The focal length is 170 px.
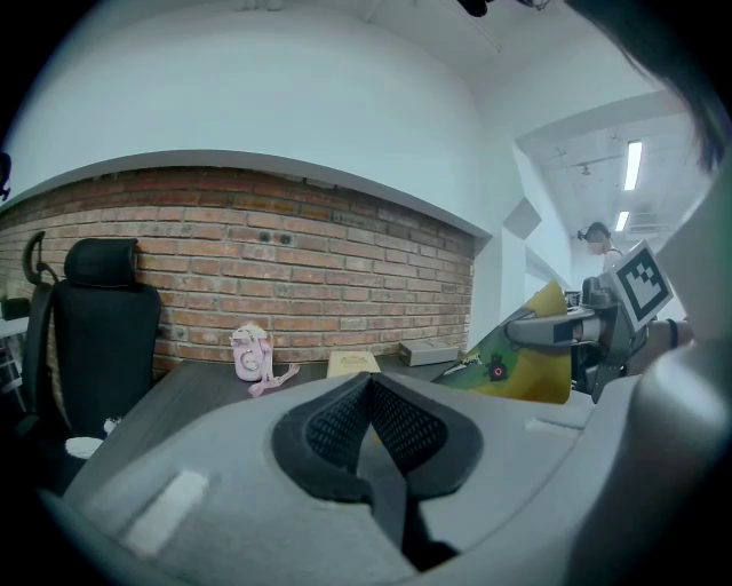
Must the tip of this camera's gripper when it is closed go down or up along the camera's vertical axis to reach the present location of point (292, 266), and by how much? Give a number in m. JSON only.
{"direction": "up", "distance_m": 0.136}

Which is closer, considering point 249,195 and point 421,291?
point 249,195

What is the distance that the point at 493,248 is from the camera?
886 mm

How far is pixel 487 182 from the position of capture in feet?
2.785

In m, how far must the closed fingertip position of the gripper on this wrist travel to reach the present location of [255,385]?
0.444

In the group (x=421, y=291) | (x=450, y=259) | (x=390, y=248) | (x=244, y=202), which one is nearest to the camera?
(x=244, y=202)

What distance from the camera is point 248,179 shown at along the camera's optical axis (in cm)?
47.7

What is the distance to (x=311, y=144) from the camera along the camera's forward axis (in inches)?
17.18

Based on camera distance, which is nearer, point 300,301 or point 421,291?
point 300,301

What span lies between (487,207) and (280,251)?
1101 millimetres

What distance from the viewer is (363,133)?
1.642 ft

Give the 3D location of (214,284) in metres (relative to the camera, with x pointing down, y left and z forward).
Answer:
(-0.017, 0.512, 0.460)

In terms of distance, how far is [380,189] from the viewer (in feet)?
1.907

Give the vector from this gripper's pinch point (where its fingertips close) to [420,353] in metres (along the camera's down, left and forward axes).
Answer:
(0.196, -0.193, 0.531)

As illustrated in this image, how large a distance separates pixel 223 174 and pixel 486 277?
53.83 inches

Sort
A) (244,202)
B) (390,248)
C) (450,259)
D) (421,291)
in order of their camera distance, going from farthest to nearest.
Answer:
1. (450,259)
2. (421,291)
3. (390,248)
4. (244,202)

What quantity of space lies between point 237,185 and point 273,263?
317 millimetres

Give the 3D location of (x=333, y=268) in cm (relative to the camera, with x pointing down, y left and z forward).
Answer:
(-8.0, 13.3, 63.3)

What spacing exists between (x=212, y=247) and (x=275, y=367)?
0.459 m

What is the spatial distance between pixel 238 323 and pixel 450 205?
0.968m

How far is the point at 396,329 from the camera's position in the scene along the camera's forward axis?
30.10 inches

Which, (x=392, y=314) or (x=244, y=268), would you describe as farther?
(x=392, y=314)

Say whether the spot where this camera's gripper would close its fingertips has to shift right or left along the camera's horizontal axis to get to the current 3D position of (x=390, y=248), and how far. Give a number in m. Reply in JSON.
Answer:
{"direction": "right", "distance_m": 0.085}

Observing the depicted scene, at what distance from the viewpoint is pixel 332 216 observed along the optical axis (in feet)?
2.031

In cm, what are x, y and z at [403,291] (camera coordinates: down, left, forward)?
(0.7, -15.4, 77.2)

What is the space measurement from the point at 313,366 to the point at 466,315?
91.2 cm

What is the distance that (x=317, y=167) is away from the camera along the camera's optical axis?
46.7 cm
